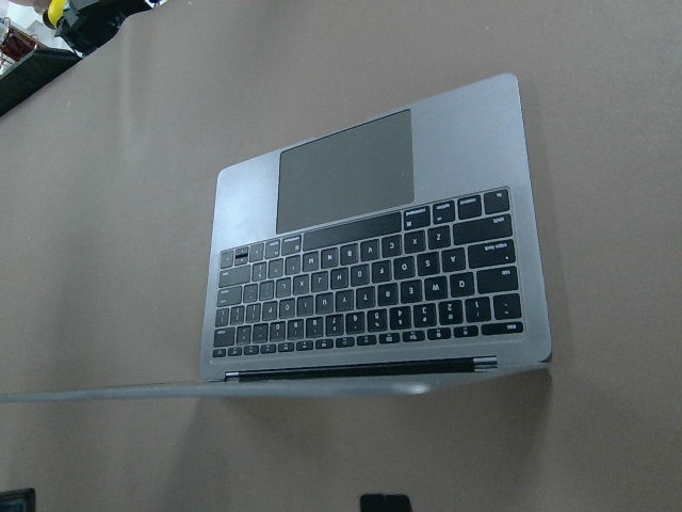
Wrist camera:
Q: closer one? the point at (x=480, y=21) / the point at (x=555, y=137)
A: the point at (x=555, y=137)
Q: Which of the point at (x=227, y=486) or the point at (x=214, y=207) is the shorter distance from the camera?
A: the point at (x=227, y=486)
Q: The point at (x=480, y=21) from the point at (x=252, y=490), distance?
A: 42.4 cm
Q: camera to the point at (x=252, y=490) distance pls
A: 39.8 cm
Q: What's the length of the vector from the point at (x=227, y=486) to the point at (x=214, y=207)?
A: 26.8 cm
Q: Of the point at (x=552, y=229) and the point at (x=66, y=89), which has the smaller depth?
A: the point at (x=552, y=229)
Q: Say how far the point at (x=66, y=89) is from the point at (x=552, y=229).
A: 78.8 cm
